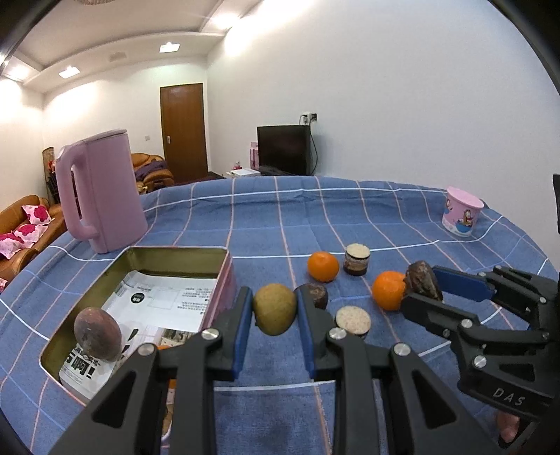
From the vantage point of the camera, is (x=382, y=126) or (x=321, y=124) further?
(x=321, y=124)

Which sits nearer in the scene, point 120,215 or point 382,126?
point 120,215

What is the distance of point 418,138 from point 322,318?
1.288m

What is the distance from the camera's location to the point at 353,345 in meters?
0.070

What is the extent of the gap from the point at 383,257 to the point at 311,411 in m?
0.239

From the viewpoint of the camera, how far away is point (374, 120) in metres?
1.111

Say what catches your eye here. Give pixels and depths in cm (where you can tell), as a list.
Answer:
- yellow-brown fruit (275, 308): 10.6 cm
- pink kettle (102, 196): 27.5 cm
- open tin (140, 254): 24.3 cm
- purple-brown fruit (98, 333)

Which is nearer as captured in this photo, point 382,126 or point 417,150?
point 417,150

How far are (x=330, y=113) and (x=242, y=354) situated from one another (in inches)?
67.44

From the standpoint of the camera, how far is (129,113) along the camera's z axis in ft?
9.165

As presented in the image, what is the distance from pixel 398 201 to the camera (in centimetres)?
41.9

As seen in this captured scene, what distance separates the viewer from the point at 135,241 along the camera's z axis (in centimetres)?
34.9

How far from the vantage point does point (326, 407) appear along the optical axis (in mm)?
117

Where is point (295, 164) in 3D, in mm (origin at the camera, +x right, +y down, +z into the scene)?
(178, -632, 1725)

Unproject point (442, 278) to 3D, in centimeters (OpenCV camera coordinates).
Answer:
(13.0, 3.0, 12.5)

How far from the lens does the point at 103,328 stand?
128 mm

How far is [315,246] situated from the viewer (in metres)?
0.321

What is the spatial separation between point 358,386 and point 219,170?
4.181 meters
